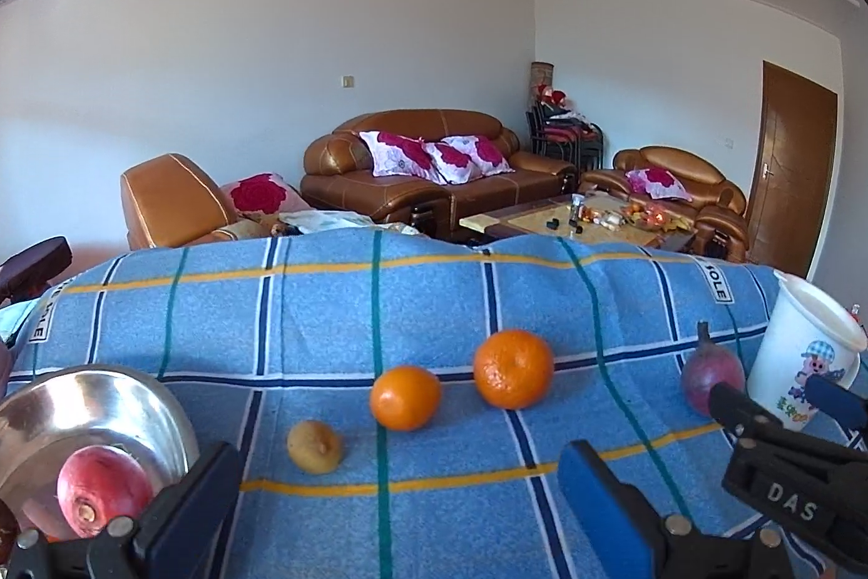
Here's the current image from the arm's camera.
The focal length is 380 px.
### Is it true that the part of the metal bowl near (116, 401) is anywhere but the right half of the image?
yes

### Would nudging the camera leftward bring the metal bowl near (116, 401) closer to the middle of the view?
yes

